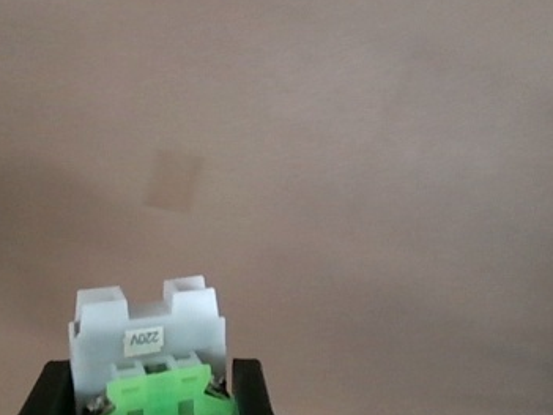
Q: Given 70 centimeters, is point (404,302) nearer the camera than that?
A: yes
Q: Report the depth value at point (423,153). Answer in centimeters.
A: about 33.3 centimeters
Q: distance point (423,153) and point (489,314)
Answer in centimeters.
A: about 10.3 centimeters
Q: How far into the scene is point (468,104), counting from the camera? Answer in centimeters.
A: about 33.3 centimeters
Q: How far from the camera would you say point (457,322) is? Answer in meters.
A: about 0.363 meters
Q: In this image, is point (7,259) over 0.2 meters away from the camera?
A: yes
